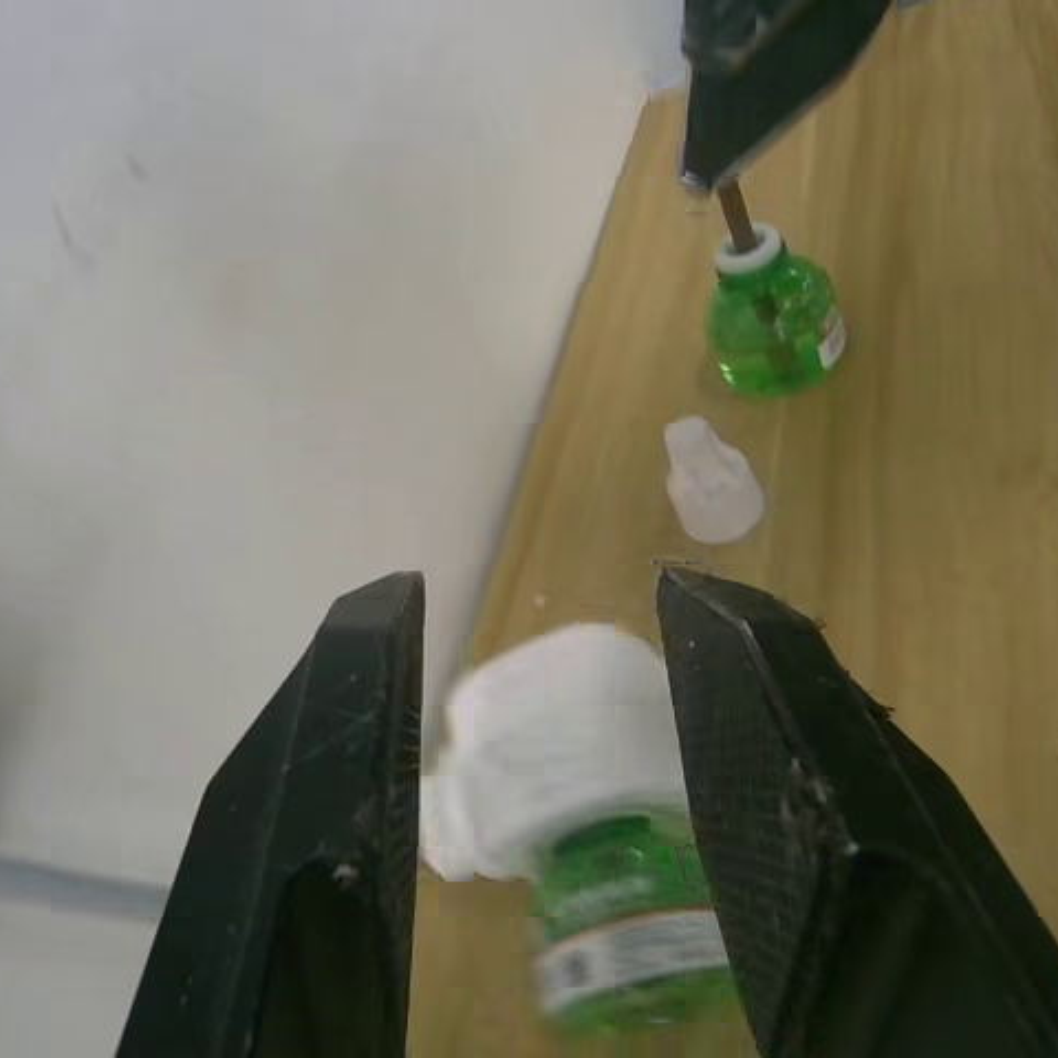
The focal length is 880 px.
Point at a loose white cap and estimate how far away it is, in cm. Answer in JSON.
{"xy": [713, 479], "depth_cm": 27.9}
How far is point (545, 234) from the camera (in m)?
0.41
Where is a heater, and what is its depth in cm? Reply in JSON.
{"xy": [552, 739], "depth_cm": 21.6}
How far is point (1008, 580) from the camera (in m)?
0.23
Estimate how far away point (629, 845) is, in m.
0.20
